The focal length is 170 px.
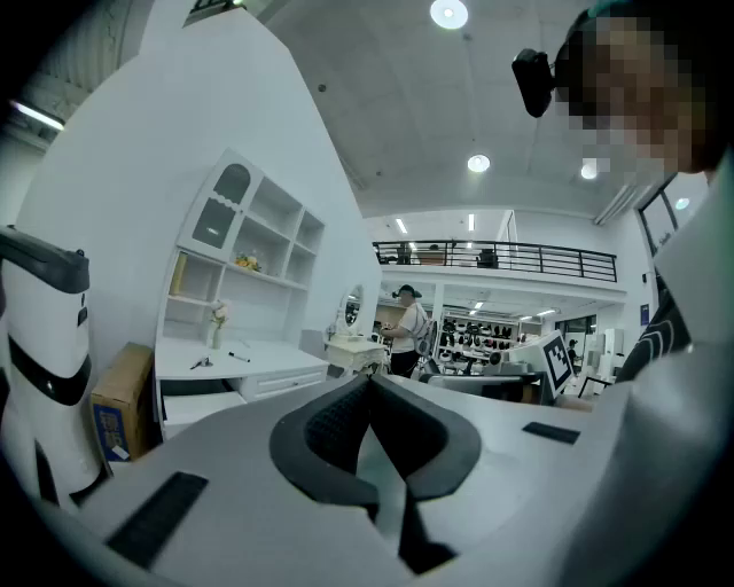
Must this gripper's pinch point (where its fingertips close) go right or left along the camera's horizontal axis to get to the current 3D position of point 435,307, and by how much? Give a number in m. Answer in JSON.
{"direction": "right", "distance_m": 1.757}

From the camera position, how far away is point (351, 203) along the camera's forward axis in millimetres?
2354

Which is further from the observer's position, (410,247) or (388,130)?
(410,247)

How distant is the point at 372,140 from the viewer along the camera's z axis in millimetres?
3556

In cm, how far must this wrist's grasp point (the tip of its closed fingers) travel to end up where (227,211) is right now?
123.5

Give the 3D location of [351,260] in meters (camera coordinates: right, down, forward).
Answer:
(-0.247, -0.424, 2.469)

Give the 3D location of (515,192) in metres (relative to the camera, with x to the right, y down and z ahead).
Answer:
(4.024, -2.693, 3.506)

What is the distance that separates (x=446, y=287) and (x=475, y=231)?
269.4 centimetres

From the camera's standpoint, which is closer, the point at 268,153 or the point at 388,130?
the point at 268,153

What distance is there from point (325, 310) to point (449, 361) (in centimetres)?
353.6

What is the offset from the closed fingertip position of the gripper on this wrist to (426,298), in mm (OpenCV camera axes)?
(1646, 196, 4722)

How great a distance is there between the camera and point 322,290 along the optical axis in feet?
6.599

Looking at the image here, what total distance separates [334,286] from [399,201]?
4.067 metres

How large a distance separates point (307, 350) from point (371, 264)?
1778mm

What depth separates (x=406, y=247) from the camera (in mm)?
5755

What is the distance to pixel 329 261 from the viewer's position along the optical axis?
6.820ft

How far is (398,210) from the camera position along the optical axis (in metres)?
4.962

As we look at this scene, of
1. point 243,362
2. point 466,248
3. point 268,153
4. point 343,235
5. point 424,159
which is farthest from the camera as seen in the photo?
point 466,248

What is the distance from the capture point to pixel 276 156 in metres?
1.259

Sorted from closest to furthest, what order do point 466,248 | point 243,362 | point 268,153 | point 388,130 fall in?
point 243,362, point 268,153, point 388,130, point 466,248

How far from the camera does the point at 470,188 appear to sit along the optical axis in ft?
13.089

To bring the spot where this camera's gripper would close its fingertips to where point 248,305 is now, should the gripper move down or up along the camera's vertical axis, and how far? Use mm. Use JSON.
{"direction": "down", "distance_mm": 74}

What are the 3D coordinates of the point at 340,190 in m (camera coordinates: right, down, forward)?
(-0.379, -1.321, 2.099)

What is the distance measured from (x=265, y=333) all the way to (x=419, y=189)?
5187 millimetres

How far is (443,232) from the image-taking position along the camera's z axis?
5727 mm

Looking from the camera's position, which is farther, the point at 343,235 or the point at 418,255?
the point at 418,255

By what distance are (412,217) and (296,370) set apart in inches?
241.61
